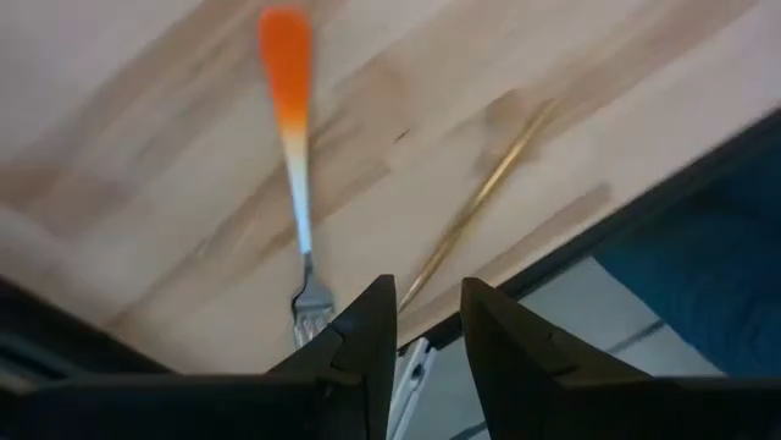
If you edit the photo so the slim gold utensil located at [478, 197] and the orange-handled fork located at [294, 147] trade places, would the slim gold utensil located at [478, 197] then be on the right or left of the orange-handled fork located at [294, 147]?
left
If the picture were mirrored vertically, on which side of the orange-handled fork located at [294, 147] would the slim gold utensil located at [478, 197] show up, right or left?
right
